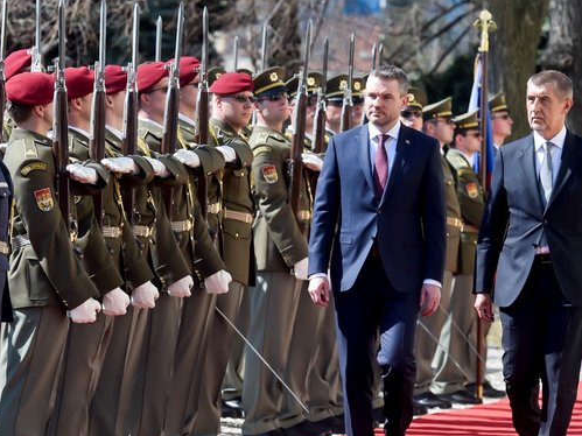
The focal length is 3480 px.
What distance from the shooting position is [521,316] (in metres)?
15.2

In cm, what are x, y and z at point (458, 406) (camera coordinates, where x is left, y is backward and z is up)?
(-109, -2270, -123)

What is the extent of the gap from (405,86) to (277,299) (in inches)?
162

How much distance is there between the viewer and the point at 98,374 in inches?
595

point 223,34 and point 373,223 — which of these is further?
point 223,34

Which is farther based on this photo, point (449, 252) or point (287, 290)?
point (449, 252)

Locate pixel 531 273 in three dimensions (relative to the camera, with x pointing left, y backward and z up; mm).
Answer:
(-1036, -15040, -239)

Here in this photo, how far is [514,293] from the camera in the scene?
1502cm

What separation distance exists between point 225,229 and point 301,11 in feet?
54.3

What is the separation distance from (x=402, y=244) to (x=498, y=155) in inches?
29.1

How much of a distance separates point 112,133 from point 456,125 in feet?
28.9

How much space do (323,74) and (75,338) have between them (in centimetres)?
661

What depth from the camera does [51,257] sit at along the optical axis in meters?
13.8

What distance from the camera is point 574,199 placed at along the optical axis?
15.0 m

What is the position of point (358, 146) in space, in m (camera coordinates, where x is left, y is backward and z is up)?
(-0.30, -15.37, 0.32)

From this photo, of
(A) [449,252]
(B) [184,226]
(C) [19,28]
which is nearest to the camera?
(B) [184,226]

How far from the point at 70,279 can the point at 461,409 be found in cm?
876

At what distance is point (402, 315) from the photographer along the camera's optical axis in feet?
49.6

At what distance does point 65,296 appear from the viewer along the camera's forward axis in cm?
1379

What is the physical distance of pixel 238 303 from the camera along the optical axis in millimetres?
18000

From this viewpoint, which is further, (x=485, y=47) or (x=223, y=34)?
(x=223, y=34)

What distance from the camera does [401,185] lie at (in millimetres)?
15198

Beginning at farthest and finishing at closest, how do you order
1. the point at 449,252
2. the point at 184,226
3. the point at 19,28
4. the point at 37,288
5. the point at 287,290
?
the point at 19,28 > the point at 449,252 > the point at 287,290 > the point at 184,226 > the point at 37,288
